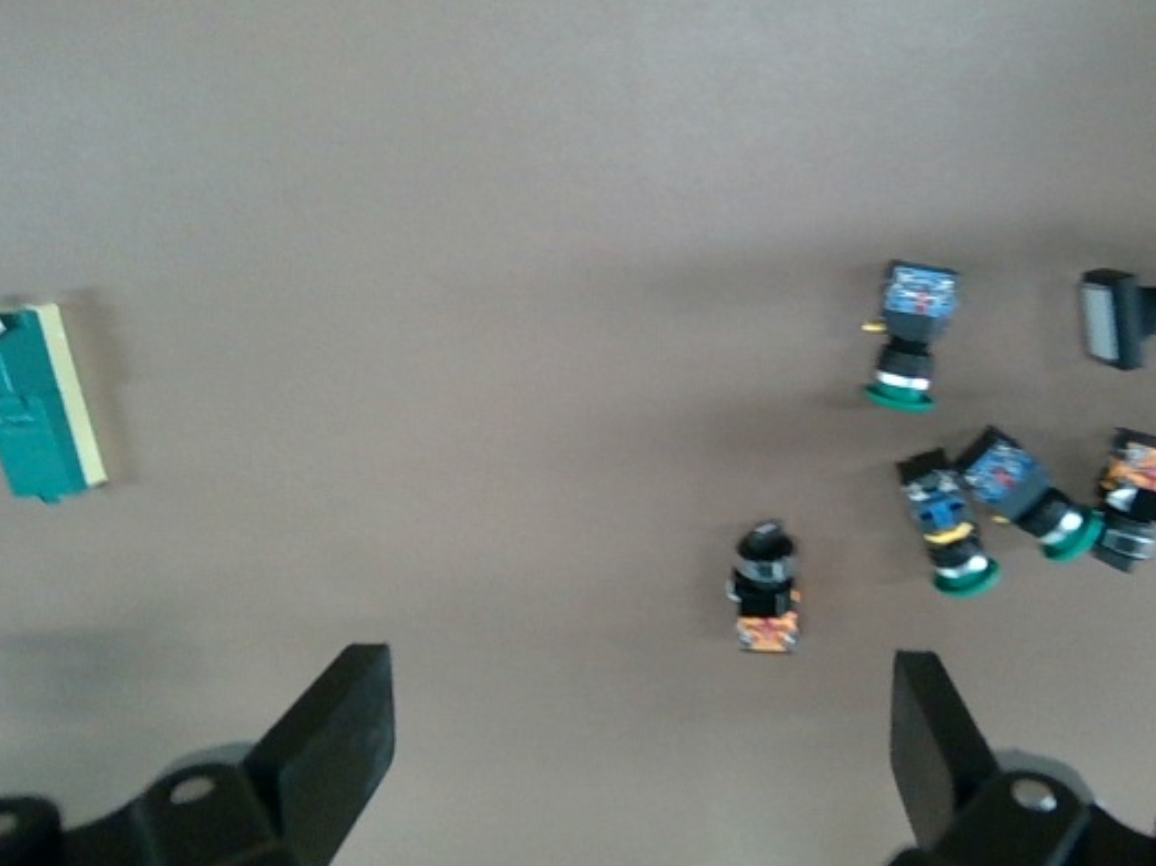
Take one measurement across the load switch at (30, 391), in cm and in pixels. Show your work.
Physical size ~ 12.0 cm
Endpoints: (8, 310), (61, 498)
Size in the image = sqrt((61 - 8)**2 + (498 - 310)**2) = 195 px
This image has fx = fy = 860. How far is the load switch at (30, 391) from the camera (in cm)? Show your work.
Depth = focal length * physical size / size in the image = 860 * 12.0 / 195 = 52.9 cm
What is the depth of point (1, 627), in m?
0.604
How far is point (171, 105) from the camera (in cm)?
49.4
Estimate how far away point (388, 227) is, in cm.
49.9
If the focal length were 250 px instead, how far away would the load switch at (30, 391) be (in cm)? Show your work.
Depth = focal length * physical size / size in the image = 250 * 12.0 / 195 = 15.4 cm
